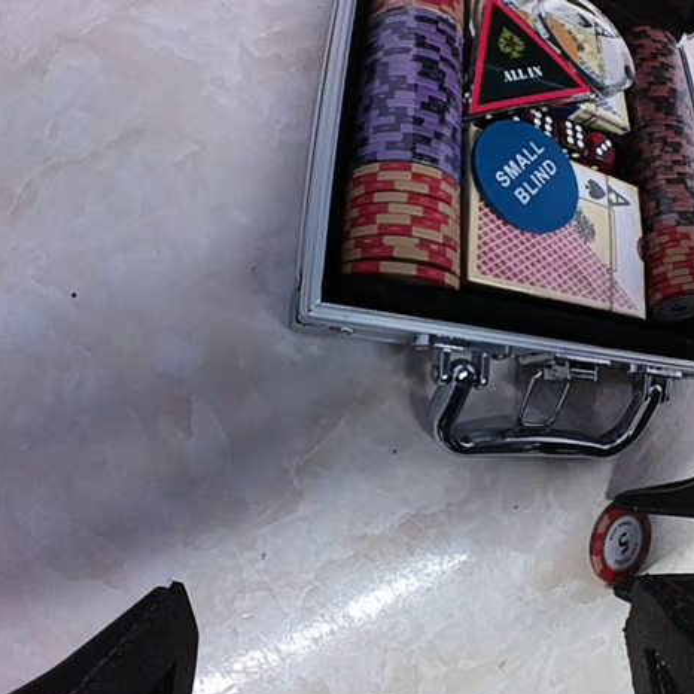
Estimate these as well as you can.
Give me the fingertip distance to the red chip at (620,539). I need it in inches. around 6.6 inches
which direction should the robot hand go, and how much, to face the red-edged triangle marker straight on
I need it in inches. 1.9 inches right, 4.2 inches up
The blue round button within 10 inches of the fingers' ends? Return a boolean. true
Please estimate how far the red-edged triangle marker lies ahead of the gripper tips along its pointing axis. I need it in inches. around 6.1 inches
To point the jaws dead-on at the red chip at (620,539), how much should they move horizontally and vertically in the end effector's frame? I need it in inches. 4.0 inches right, 3.5 inches down
